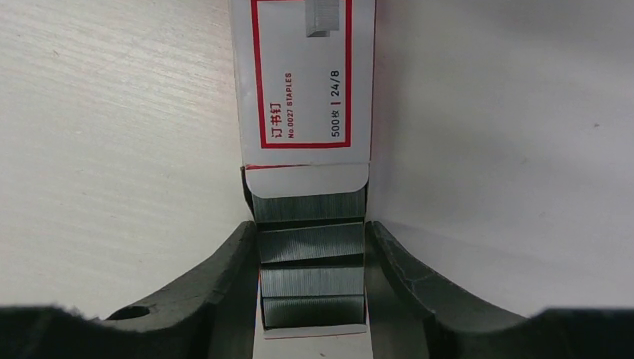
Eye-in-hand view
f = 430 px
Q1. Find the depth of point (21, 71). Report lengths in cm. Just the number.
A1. 13.1

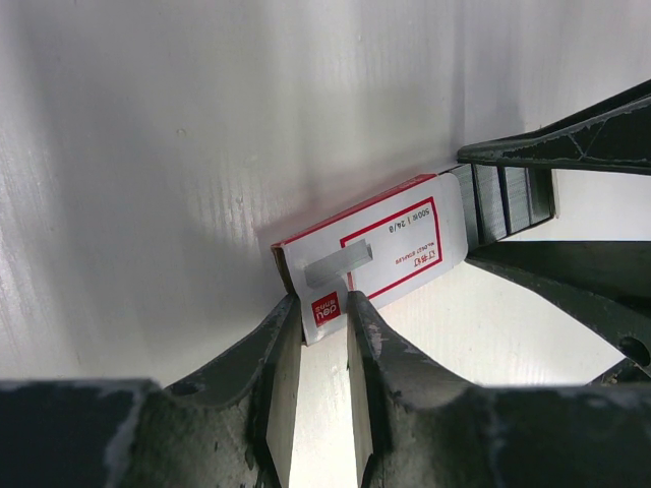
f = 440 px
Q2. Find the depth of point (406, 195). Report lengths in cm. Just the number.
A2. 15.3

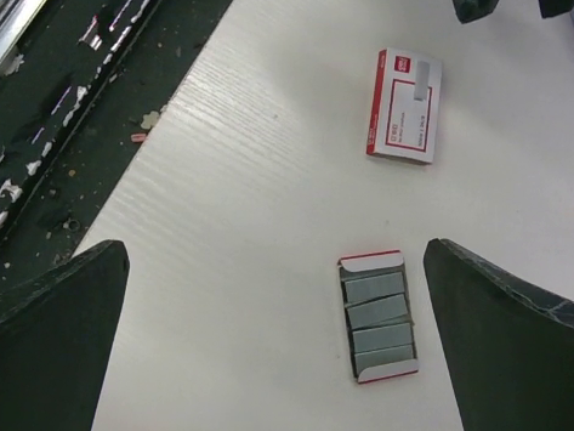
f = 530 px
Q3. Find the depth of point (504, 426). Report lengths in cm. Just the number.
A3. 10.2

